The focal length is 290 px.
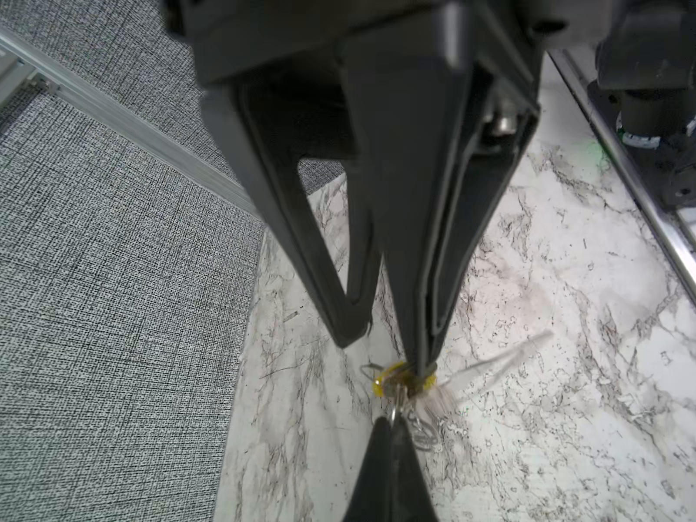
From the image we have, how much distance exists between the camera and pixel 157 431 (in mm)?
557

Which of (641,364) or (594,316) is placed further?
(594,316)

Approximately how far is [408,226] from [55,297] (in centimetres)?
66.3

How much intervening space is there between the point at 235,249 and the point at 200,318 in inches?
7.32

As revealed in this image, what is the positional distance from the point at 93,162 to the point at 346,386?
61.2cm

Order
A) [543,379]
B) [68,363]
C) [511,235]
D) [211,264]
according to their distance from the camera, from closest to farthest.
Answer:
1. [543,379]
2. [511,235]
3. [68,363]
4. [211,264]

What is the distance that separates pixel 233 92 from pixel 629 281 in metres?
0.360

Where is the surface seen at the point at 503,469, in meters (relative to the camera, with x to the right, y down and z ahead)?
(0.156, 0.195, 0.268)

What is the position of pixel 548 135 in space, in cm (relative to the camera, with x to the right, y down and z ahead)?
(27.8, -16.2, 37.1)

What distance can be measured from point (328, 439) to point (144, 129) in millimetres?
686

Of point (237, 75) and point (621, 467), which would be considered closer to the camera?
point (237, 75)

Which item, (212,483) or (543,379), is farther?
(212,483)

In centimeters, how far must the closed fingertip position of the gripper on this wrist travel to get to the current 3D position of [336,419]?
37.6

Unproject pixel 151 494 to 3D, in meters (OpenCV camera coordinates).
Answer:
(-0.318, 0.359, 0.521)

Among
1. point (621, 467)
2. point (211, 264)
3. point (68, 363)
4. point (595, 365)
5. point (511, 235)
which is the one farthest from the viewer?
point (211, 264)

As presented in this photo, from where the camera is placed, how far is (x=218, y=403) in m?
0.635

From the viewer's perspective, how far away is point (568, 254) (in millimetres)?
300

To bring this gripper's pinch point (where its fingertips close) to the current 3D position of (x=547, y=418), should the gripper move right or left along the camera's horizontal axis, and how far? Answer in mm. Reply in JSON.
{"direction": "right", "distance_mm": 184}

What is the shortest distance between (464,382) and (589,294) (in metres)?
0.162

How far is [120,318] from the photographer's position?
0.578m

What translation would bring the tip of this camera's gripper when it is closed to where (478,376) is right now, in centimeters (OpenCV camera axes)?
(14.0, 7.2, 22.6)

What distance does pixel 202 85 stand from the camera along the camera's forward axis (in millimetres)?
77

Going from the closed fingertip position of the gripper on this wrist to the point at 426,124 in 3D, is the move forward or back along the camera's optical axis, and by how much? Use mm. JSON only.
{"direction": "back", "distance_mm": 46}

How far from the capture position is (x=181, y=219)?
714 millimetres

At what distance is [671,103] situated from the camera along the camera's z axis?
237 millimetres

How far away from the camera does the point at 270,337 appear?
617 millimetres

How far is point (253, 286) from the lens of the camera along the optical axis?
74.8cm
